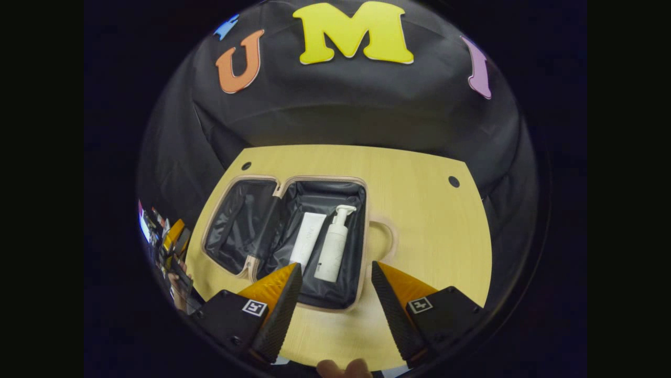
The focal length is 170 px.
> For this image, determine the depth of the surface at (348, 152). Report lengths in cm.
62.2
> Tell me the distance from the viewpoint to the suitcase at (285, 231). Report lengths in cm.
38.8
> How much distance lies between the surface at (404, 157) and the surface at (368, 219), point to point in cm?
39.3
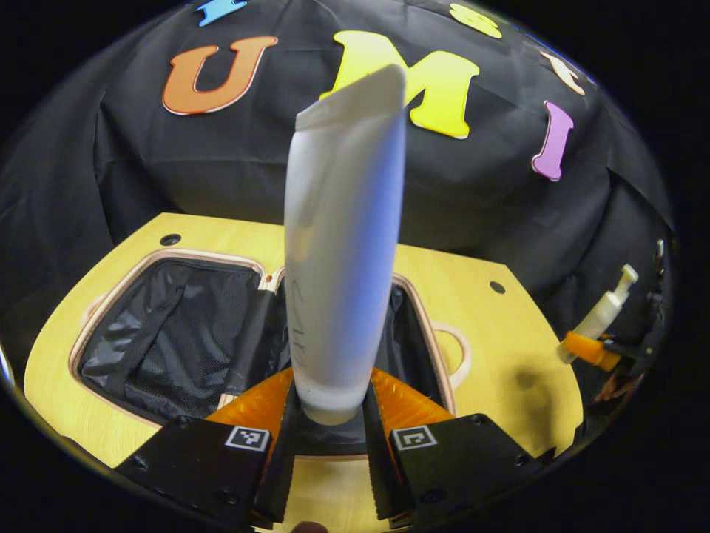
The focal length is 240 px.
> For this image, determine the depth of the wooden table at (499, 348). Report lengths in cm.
36.6
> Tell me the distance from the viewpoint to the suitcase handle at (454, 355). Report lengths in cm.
33.8
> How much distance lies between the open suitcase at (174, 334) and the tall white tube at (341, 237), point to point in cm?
27.9
